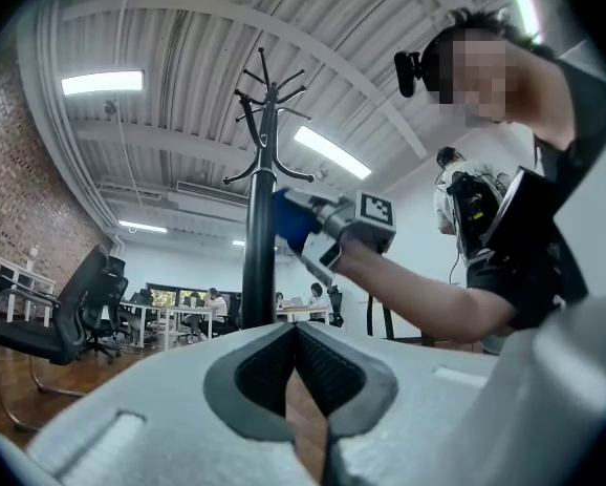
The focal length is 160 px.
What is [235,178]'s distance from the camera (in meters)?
0.372

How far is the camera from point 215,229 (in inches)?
163.63

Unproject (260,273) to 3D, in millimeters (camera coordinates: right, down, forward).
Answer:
(-60, 43, 214)

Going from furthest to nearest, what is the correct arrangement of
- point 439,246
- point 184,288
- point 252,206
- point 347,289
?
point 184,288
point 347,289
point 439,246
point 252,206

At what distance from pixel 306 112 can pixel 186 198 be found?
248.3 cm

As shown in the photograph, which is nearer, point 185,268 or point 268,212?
point 268,212

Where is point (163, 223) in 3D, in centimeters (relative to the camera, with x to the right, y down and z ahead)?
(-382.4, -57.6, 343.0)

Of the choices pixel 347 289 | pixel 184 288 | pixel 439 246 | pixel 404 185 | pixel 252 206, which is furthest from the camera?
pixel 184 288

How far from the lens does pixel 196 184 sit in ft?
8.483

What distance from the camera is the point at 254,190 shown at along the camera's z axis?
276mm

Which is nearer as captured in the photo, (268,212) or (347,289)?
(268,212)

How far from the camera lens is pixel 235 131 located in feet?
6.112

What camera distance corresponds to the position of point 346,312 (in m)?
3.119

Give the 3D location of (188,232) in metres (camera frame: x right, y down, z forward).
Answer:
(-3.419, -0.333, 4.062)

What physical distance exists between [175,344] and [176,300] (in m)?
1.769

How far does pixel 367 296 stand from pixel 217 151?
3481 millimetres

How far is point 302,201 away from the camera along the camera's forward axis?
0.853ft

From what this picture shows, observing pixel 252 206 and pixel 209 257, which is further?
pixel 209 257

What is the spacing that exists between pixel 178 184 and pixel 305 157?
2.207 m

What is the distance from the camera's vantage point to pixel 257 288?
20.5cm

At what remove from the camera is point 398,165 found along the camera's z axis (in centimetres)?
246.5

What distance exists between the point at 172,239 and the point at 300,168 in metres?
3.892

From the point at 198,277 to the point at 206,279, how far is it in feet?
0.739
